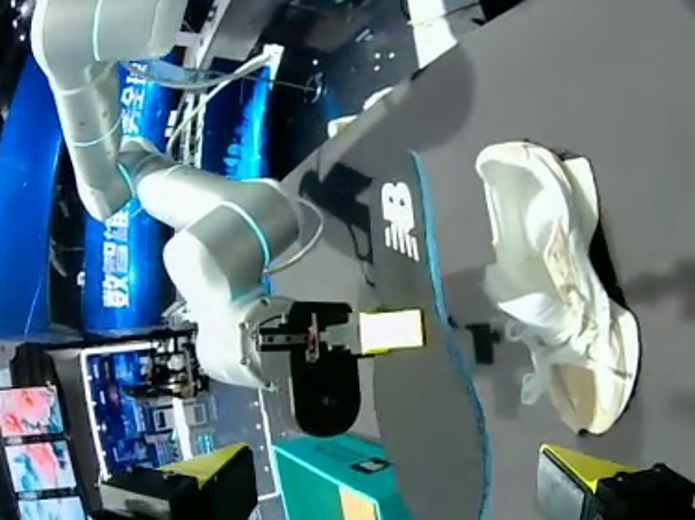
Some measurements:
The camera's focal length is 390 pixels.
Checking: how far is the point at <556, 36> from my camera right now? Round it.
0.36 m
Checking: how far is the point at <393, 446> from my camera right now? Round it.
0.24 m
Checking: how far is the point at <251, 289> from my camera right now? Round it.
0.44 m
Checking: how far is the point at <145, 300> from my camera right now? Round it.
2.22 m
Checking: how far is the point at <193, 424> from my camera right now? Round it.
5.19 m
